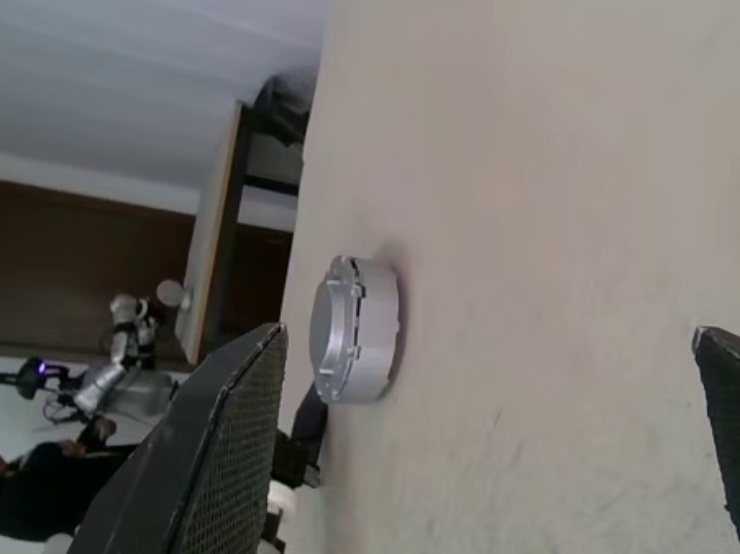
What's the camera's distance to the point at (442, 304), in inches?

Roughly 13.5 in from the viewpoint.

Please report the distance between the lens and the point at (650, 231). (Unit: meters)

Close to 0.194 m.

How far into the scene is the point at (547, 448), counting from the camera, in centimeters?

About 23.3 cm.

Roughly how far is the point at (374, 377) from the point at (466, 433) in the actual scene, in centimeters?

Estimated: 11.1 cm.

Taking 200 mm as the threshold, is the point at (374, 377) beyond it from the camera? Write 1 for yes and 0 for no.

1

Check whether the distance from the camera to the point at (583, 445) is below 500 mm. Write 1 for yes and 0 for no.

1

